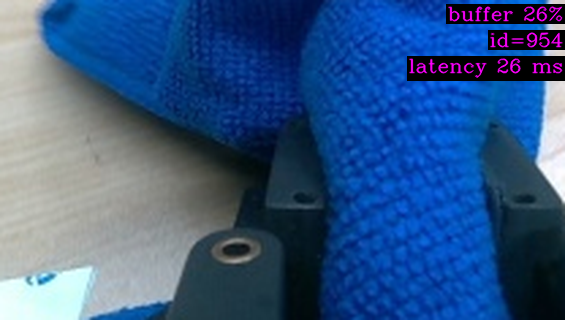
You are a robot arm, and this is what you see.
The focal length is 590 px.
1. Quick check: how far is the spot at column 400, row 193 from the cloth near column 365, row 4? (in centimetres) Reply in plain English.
Around 3.1 cm.
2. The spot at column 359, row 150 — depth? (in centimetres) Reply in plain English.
Estimated at 8.2 cm.
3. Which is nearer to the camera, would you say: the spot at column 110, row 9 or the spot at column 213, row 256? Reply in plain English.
That would be the spot at column 213, row 256.
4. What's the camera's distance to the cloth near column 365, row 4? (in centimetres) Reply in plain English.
8.9 cm from the camera.
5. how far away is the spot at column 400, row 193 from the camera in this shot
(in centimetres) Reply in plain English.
Approximately 7.8 cm.
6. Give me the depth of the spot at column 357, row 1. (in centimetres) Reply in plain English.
I'd say 9.0 cm.
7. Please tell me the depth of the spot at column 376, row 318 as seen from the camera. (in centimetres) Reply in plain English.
Its depth is about 7.4 cm.
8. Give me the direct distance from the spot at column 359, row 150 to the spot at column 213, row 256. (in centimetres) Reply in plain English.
~2.5 cm
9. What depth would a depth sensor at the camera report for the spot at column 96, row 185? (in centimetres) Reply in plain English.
14.9 cm.
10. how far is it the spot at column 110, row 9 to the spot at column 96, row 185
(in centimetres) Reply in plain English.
Roughly 4.3 cm.
